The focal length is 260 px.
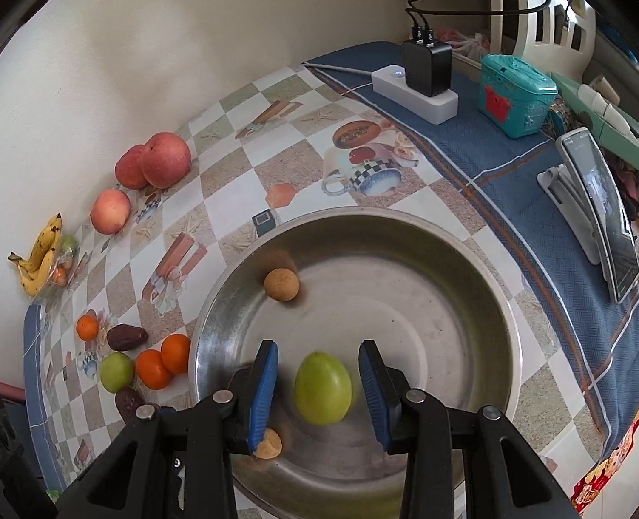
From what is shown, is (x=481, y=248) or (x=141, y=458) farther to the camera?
(x=481, y=248)

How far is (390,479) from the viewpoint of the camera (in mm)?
130

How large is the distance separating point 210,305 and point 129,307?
0.532 ft

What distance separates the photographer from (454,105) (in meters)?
0.241

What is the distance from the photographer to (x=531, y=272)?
0.161 m

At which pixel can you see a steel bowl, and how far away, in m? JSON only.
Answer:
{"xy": [479, 286], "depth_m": 0.150}

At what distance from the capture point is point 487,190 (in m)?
0.194

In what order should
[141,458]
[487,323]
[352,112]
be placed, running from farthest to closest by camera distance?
[352,112], [487,323], [141,458]

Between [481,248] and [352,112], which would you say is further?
[352,112]

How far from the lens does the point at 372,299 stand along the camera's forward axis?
193 mm

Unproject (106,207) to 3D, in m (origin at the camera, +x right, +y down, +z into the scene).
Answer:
(-0.315, -0.085, 0.287)

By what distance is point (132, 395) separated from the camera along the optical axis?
18.6 centimetres

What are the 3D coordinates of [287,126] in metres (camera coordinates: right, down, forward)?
(-0.039, -0.168, 0.294)

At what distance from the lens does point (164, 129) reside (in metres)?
0.383

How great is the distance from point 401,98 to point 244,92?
257 millimetres

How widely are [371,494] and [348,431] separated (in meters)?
0.054

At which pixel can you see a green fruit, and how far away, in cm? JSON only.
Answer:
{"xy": [324, 388], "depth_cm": 10.7}

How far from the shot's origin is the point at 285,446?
16.0 centimetres

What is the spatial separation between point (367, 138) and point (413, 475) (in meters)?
0.272
